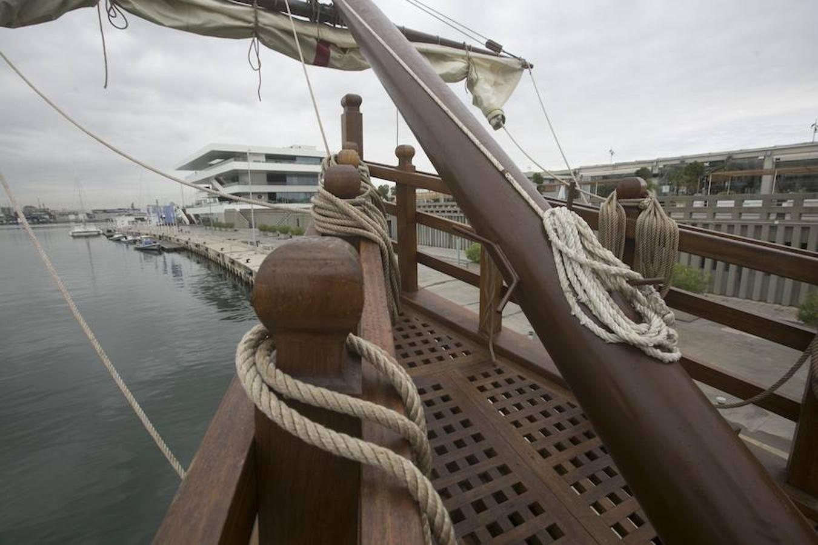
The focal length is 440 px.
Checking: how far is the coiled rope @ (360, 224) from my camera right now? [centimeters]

142.8

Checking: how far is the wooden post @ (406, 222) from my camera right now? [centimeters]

279.9

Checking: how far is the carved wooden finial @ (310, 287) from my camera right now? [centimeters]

80.7

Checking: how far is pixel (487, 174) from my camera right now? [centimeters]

117.4

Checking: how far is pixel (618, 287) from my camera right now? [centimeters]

103.0

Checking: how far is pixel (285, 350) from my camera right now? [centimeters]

84.5

